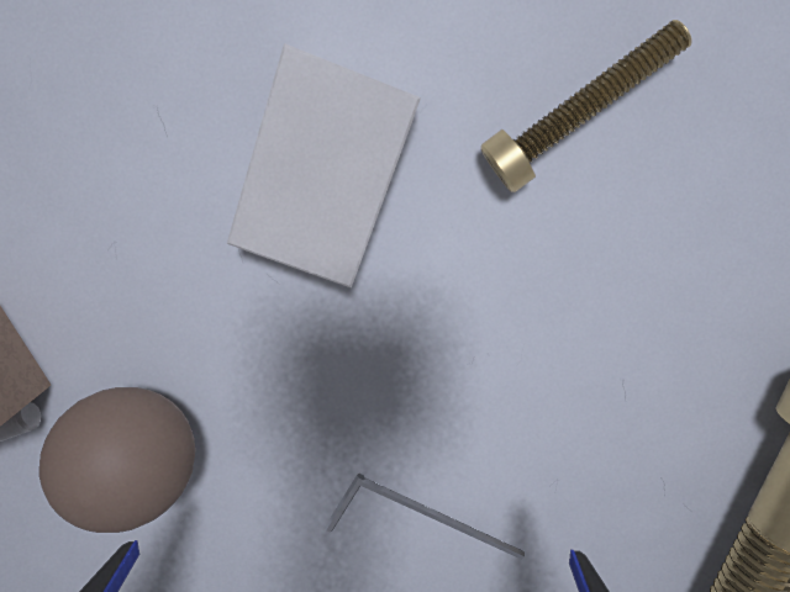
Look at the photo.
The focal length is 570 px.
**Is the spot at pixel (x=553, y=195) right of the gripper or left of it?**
Right.

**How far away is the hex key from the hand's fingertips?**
Approximately 0.060 m.

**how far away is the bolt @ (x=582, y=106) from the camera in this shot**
Approximately 0.141 m.

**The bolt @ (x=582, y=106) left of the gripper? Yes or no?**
No.

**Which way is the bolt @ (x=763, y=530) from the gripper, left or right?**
Right.

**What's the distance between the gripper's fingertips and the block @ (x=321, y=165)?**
Approximately 0.091 m.

